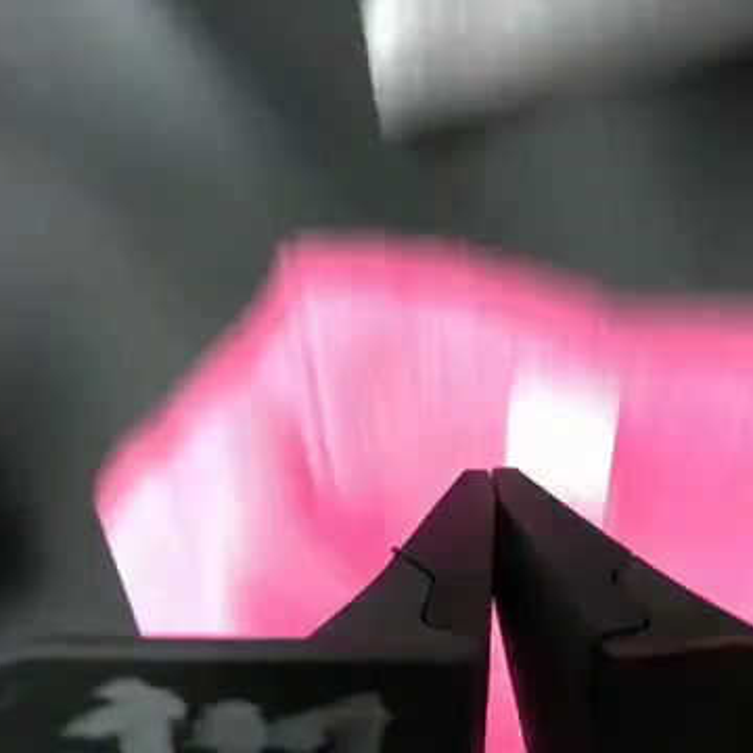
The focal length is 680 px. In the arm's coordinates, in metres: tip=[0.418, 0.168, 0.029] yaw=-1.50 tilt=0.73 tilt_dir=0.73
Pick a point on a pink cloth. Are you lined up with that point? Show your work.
Pink cloth: at (691, 461)
Spot straight below the gripper: (562, 500)
Gap right in the picture ≈ 0.027 m
Gap up in the picture ≈ 0.007 m
Picture right, in the arm's axes = (cos(yaw), sin(yaw)) = (cos(-1.50), sin(-1.50)) = (0.071, -0.997)
Picture up, in the arm's axes = (-sin(yaw), cos(yaw)) = (0.997, 0.071)
Move = gap right · picture right + gap up · picture up = 0.027 · (0.071, -0.997) + 0.007 · (0.997, 0.071) = (0.009, -0.026) m
Goal = tip + move = (0.418, 0.168) + (0.009, -0.026) = (0.427, 0.142) m
Length of the move = √(0.009² + (-0.026)²) = 0.028 m
Lined up (within 0.02 m)? 0.028 ≥ 0.02, so no
